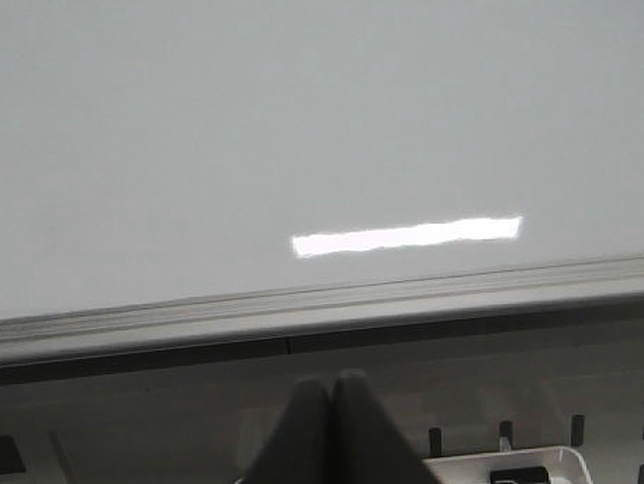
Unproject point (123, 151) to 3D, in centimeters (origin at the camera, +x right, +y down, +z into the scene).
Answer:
(-9.1, -4.2, 31.8)

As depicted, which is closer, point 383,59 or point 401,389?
point 383,59

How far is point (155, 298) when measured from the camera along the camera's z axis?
1.027 feet

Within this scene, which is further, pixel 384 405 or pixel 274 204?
pixel 384 405

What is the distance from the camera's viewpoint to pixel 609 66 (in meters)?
0.30

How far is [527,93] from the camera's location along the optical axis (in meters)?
0.31

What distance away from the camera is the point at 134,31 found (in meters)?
0.32

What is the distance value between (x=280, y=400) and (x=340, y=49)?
0.18 meters

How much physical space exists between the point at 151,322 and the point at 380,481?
24.5 centimetres

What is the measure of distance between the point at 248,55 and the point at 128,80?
56 mm

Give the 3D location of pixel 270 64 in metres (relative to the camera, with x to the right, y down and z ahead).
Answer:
(-0.023, -0.081, 0.315)

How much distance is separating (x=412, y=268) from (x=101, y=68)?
6.67 inches

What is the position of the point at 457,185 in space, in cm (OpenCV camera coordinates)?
(6.1, -2.6, 30.7)

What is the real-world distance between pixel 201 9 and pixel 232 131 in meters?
0.06

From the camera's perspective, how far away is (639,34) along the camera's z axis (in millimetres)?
303

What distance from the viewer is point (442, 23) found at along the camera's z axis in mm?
309

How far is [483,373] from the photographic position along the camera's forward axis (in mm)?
362

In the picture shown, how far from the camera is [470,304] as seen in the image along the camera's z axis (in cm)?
29.9

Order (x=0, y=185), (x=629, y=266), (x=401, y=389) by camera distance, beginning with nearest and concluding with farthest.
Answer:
(x=629, y=266) → (x=0, y=185) → (x=401, y=389)

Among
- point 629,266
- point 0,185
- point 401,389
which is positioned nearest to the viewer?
point 629,266

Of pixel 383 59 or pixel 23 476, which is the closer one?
pixel 383 59

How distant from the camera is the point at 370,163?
1.018 ft

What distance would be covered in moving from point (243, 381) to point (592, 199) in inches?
7.38
